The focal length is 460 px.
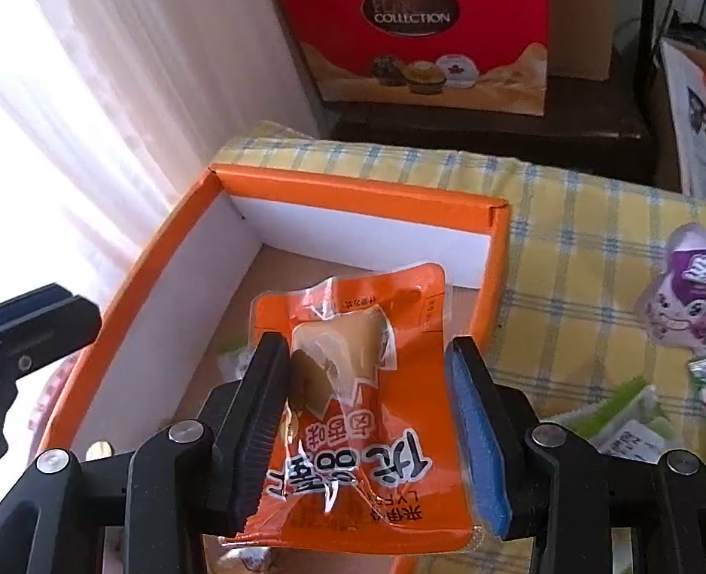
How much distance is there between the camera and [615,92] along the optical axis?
1.724 feet

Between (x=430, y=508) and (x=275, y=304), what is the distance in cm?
7.3

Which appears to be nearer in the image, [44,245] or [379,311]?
[379,311]

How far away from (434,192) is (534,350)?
103mm

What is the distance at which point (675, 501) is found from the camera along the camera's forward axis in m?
0.06

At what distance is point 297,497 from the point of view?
10.5cm

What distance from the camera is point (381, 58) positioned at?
53.2 centimetres

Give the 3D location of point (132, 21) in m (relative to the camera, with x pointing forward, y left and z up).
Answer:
(0.277, 0.170, 0.193)

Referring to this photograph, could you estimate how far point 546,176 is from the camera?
0.28 m

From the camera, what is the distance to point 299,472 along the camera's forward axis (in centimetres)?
10.7

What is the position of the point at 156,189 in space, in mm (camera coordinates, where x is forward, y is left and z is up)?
(372, 172, 81)

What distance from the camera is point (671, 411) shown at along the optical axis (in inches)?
7.67

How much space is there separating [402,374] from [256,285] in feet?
0.65

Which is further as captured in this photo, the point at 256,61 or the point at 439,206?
the point at 256,61

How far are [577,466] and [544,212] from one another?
0.745ft

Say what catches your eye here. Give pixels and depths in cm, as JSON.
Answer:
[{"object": "orange plastic snack pouch", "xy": [351, 328], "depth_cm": 11.9}, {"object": "yellow checked table", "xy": [589, 252], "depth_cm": 24.9}]

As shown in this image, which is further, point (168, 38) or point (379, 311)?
point (168, 38)

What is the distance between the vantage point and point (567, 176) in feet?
0.90
